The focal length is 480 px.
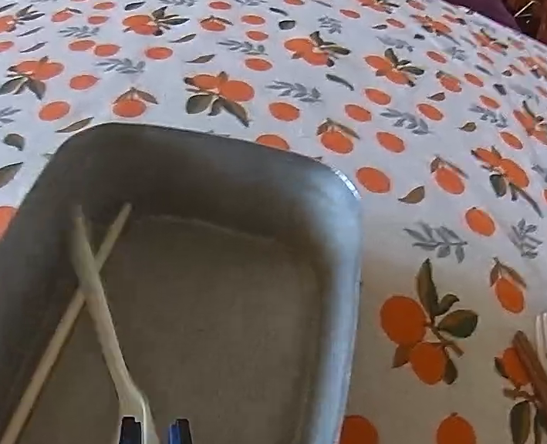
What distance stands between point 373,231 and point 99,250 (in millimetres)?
140

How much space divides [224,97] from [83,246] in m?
0.159

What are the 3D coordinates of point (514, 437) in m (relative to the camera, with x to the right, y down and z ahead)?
(0.119, 0.090, 0.186)

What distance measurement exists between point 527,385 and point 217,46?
0.316 m

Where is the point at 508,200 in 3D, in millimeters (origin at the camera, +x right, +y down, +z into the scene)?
(162, -21, 297)

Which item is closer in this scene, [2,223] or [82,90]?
[2,223]

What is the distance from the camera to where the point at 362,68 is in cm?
37.6

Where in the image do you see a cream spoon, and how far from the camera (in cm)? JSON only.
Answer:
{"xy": [114, 338], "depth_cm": 18.0}

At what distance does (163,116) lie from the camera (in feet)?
0.953

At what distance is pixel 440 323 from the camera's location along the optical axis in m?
0.220

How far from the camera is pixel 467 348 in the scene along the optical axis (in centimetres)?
21.3

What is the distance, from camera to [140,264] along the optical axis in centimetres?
20.8

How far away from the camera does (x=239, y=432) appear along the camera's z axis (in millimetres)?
167

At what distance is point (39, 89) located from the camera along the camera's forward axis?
0.985 ft

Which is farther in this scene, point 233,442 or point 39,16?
point 39,16

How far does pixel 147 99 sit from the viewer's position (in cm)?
30.2

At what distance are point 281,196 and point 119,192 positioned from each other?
2.99 inches

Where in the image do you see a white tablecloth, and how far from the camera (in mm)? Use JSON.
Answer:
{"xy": [195, 22], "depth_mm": 393}

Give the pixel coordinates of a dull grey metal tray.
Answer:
(338, 292)

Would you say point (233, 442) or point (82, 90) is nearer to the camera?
point (233, 442)
